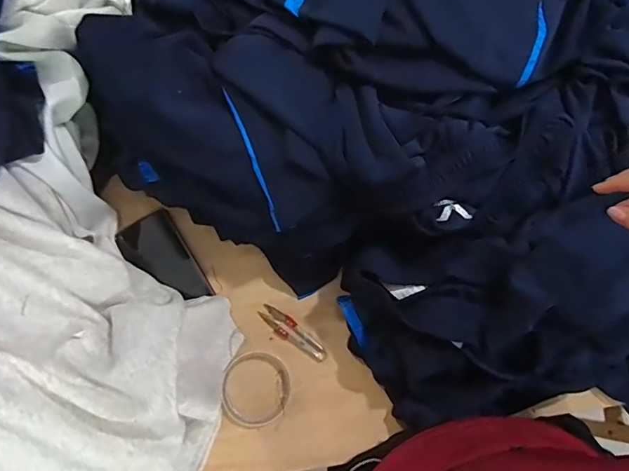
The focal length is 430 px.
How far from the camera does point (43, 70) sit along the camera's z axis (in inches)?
19.65

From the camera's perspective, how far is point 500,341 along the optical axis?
1.579 ft

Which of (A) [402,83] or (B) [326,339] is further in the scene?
(B) [326,339]

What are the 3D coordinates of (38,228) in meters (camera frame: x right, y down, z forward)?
(-0.299, -0.009, 0.483)

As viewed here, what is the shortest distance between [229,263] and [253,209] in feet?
0.473

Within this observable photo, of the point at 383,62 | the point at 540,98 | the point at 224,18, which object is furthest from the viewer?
the point at 540,98

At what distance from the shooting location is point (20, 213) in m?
0.481

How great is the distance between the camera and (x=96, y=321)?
1.720 feet

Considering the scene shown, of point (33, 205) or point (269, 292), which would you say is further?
point (269, 292)

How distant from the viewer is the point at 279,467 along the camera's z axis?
560 millimetres

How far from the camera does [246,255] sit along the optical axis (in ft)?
1.976

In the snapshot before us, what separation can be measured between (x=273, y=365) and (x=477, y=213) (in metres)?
0.318

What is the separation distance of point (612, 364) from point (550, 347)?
133 mm

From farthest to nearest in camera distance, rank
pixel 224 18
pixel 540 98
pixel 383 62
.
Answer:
pixel 540 98 > pixel 224 18 > pixel 383 62

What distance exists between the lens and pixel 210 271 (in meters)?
0.599

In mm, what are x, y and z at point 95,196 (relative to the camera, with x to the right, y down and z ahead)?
(-281, -51, 565)

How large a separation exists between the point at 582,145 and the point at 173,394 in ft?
1.745

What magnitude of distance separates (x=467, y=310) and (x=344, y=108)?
0.259 m

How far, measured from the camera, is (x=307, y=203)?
18.36 inches

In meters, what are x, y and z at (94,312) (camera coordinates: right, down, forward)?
(-0.256, 0.089, 0.526)

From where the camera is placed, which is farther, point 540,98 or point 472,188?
point 540,98

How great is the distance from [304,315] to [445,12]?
405mm

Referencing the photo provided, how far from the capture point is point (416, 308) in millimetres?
482
